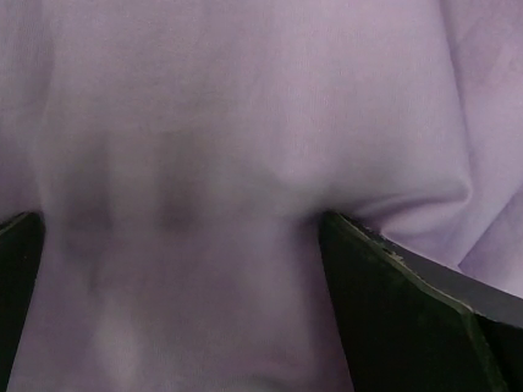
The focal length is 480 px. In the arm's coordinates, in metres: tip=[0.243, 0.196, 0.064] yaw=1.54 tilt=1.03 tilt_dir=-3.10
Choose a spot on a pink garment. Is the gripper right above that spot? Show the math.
Pink garment: pixel (176, 56)
Spot straight below the gripper: (179, 222)
Gap right in the image ≈ 0.003 m
Gap up in the image ≈ 0.043 m
Image right, in the arm's axes = (cos(yaw), sin(yaw)) = (cos(1.54), sin(1.54)) = (0.031, 1.000)
Image up, in the arm's axes = (-sin(yaw), cos(yaw)) = (-1.000, 0.031)
Move = gap right · image right + gap up · image up = 0.003 · (0.031, 1.000) + 0.043 · (-1.000, 0.031) = (-0.043, 0.004) m
Target = tip + move = (0.243, 0.196) + (-0.043, 0.004) = (0.200, 0.200) m
Distance to move = √((-0.043)² + 0.004²) = 0.043 m
Lined up (within 0.02 m)? 0.043 ≥ 0.02, so no
